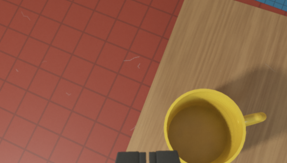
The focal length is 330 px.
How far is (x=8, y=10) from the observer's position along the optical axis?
532 mm

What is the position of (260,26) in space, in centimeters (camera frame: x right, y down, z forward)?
(17.5, -8.3, 48.8)

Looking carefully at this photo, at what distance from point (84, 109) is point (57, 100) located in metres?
0.044

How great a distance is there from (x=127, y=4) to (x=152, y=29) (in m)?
0.058

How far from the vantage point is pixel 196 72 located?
48.1 centimetres

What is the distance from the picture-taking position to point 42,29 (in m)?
0.520

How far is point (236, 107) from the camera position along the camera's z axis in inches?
14.04

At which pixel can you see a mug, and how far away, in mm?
(207,128), 457 mm

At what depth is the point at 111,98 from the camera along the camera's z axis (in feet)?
1.590

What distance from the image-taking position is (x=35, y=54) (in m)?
0.511

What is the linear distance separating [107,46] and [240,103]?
0.707ft

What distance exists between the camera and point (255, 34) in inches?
19.14

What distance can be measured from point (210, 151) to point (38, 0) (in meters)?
0.355

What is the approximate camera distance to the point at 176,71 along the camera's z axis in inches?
19.07

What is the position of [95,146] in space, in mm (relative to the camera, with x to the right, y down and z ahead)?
(-69, 94, 471)
